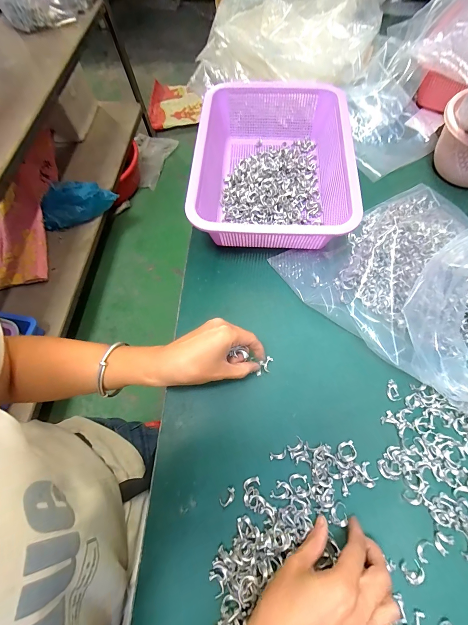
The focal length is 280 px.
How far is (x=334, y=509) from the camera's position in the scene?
0.290 m

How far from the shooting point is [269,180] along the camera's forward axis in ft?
1.434

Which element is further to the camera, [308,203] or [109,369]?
[308,203]

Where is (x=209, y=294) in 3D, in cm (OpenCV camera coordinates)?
(-3.4, -2.5, 39.7)

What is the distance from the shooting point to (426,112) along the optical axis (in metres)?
0.521

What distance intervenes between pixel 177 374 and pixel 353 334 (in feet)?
0.752

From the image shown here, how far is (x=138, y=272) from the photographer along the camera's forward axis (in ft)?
4.143

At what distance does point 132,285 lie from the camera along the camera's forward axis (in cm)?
126.8

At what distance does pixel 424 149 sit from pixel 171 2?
2.026 m

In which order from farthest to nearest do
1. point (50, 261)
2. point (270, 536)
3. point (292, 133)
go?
1. point (50, 261)
2. point (292, 133)
3. point (270, 536)

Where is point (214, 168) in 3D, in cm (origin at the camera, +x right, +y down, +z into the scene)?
(-3.1, -22.6, 44.6)

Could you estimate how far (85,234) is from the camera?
1.102m

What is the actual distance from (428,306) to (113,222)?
1.371 meters

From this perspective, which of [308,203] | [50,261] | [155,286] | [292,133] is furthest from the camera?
[155,286]

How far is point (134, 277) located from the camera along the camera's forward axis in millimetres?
1264

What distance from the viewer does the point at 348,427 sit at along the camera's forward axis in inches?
12.65

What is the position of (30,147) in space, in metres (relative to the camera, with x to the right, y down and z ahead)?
(-0.769, -0.624, 1.083)

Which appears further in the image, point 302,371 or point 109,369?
point 302,371

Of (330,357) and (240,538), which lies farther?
(330,357)

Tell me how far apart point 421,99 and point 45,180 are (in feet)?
4.272

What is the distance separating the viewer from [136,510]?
1.200ft

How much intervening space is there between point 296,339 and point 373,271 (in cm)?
14.6

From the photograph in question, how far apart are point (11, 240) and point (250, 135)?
107.8 cm
